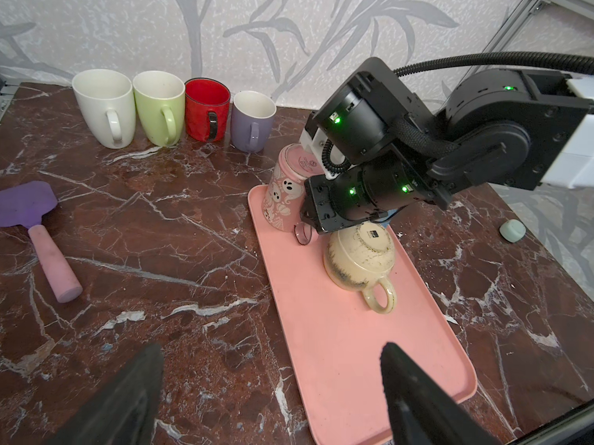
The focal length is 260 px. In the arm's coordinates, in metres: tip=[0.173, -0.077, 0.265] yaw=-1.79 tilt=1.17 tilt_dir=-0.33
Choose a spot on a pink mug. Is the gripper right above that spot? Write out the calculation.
Pink mug: at (282, 195)
Spot straight below the gripper: (210, 418)
Gap right in the image ≈ 0.065 m
Gap up in the image ≈ 0.253 m
Image right, in the arm's axes = (cos(yaw), sin(yaw)) = (cos(-1.79), sin(-1.79)) = (-0.217, -0.976)
Image up, in the arm's axes = (-sin(yaw), cos(yaw)) = (0.976, -0.217)
Move = gap right · image right + gap up · image up = 0.065 · (-0.217, -0.976) + 0.253 · (0.976, -0.217) = (0.233, -0.118) m
Target = tip + move = (0.173, -0.077) + (0.233, -0.118) = (0.406, -0.195) m
Length of the move = √(0.233² + (-0.118)²) = 0.261 m
Lined up (within 0.02 m)? 0.261 ≥ 0.02, so no
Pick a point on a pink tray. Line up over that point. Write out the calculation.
Pink tray: at (347, 361)
Spot straight below the gripper: (210, 418)
Gap right in the image ≈ 0.174 m
Gap up in the image ≈ 0.059 m
Image right, in the arm's axes = (cos(yaw), sin(yaw)) = (cos(-1.79), sin(-1.79)) = (-0.217, -0.976)
Image up, in the arm's axes = (-sin(yaw), cos(yaw)) = (0.976, -0.217)
Move = gap right · image right + gap up · image up = 0.174 · (-0.217, -0.976) + 0.059 · (0.976, -0.217) = (0.020, -0.183) m
Target = tip + move = (0.173, -0.077) + (0.020, -0.183) = (0.193, -0.260) m
Length of the move = √(0.020² + (-0.183)²) = 0.184 m
Lined up before the move (within 0.02 m)? 0.184 ≥ 0.02, so no
